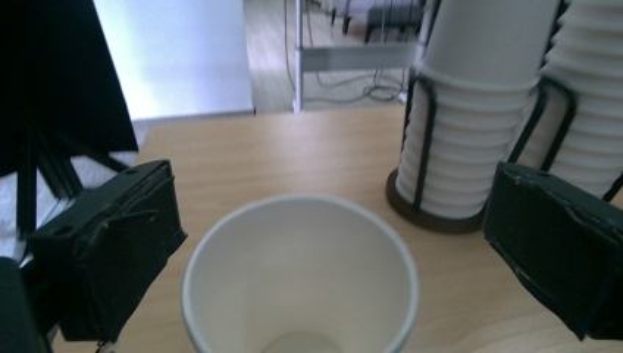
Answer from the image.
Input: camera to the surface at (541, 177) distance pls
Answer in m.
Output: 0.070
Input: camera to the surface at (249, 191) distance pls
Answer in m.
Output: 0.335
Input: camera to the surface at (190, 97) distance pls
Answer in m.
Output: 1.827
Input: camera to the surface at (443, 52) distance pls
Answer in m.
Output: 0.232
